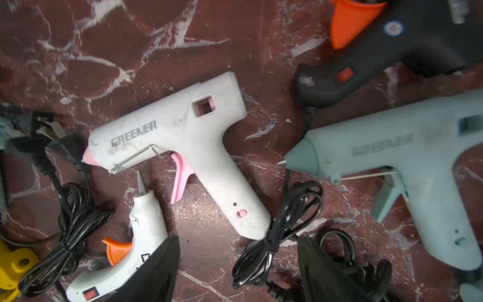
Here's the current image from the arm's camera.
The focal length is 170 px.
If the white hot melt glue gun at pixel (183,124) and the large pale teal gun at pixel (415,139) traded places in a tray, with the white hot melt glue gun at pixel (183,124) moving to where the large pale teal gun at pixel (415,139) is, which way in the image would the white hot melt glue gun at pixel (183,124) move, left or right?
Right.
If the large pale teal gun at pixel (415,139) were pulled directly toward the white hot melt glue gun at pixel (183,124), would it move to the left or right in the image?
Left.
